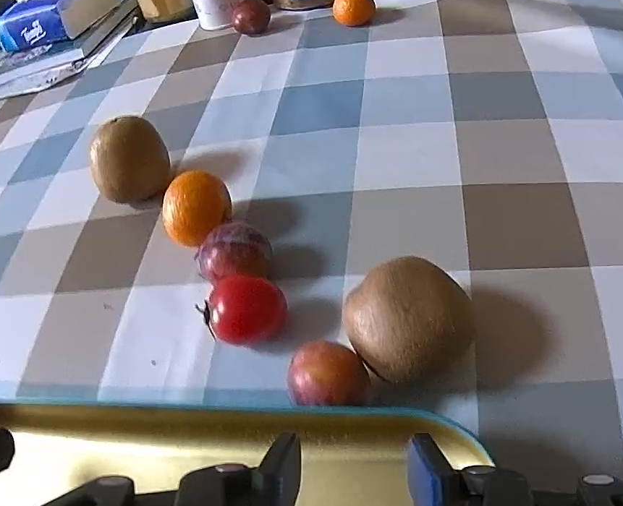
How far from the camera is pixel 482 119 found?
0.34 meters

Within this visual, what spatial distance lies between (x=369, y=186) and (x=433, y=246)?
0.06 m

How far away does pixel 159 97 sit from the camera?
1.516 ft

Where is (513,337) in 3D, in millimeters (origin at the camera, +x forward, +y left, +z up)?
(236, -93, -38)

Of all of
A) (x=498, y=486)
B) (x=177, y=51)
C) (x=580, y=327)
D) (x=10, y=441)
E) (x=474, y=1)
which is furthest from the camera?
(x=177, y=51)

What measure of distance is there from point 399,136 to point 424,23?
0.568 ft

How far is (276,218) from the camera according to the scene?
0.32 metres

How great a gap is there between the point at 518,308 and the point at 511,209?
0.07 metres

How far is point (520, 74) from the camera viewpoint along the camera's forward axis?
0.38 m

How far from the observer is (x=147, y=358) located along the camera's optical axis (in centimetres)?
27.6

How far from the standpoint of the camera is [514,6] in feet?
1.41

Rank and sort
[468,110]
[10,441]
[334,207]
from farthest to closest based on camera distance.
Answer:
1. [468,110]
2. [334,207]
3. [10,441]

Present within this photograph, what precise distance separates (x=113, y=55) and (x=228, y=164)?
314 millimetres

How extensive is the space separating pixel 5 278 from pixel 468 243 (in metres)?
0.32

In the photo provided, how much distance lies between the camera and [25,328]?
0.31 metres

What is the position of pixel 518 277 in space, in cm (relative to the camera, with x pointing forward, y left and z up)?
(25.7, -10.3, -1.1)

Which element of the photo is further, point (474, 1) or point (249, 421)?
point (474, 1)

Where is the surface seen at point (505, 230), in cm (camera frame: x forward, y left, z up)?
(27.8, -10.4, 1.3)

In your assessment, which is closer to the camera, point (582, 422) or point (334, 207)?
point (582, 422)

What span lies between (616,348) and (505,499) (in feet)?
0.59

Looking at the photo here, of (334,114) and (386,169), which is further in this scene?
(334,114)

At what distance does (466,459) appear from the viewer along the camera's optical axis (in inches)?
7.38

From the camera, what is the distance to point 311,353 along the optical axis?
0.21m
